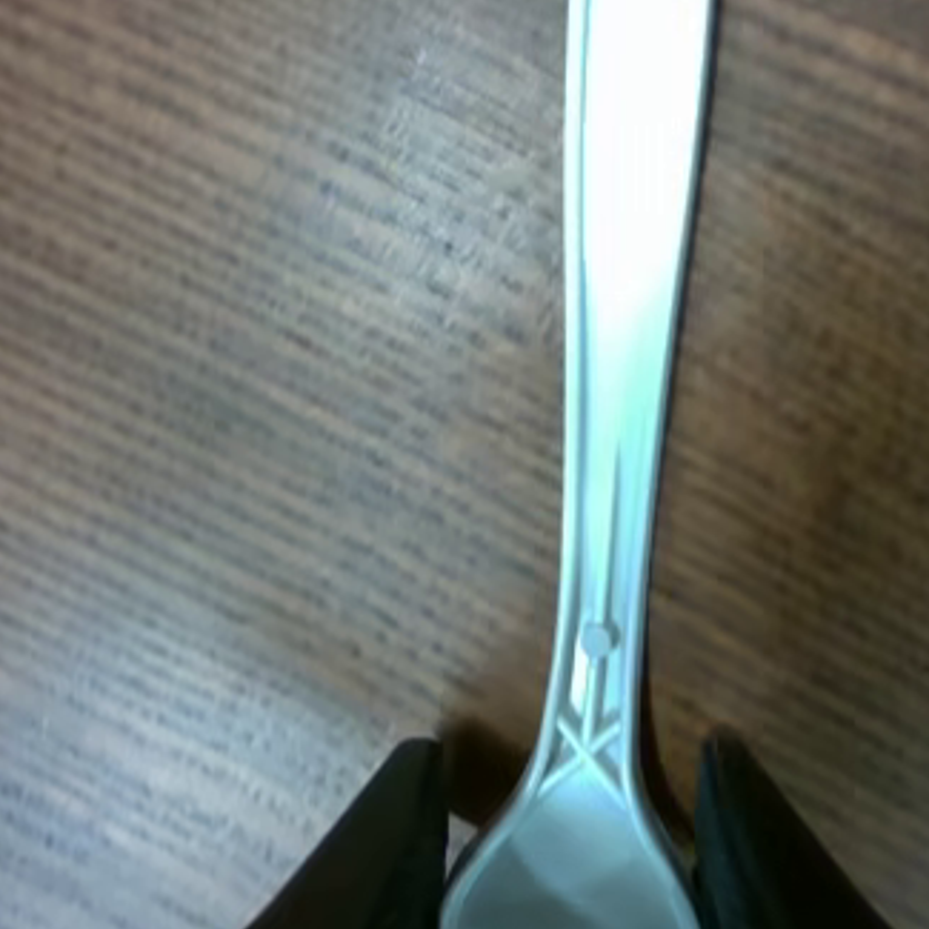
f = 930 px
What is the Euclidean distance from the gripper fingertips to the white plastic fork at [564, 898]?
14 mm
